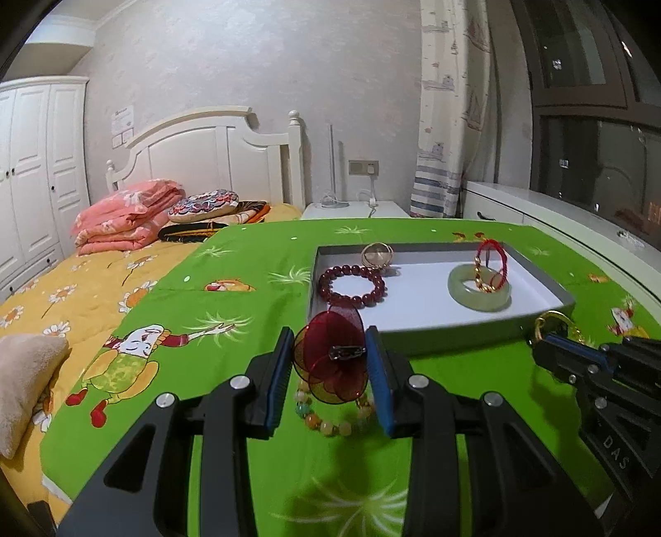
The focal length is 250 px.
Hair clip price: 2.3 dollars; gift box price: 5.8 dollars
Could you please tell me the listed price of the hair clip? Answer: The hair clip is listed at 2.3 dollars.
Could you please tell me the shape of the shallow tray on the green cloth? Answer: Rectangular, with raised edges
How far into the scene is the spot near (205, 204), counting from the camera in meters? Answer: 1.052 m
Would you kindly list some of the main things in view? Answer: There is a bed, a wardrobe, a curtain, folded bedding, a tray with bracelets, and black gripper fingers holding a dark red accessory.
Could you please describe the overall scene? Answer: This is a bedroom with a white headboard, a white wardrobe and a yellow floral bed cover. In the foreground, a bright green cartoon-print cloth holds a shallow tray and several pieces of jewelry. Black gripper fingers are holding a sheer dark red accessory above the cloth.
